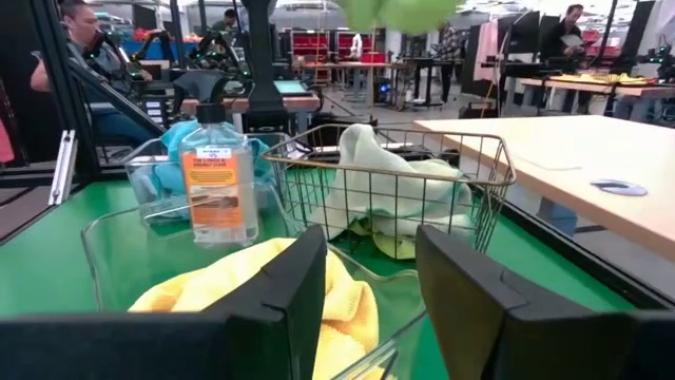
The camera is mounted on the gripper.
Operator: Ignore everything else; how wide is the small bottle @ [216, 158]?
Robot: 81mm
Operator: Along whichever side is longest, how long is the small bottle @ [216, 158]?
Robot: 177mm
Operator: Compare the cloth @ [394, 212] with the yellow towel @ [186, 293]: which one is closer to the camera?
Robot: The yellow towel
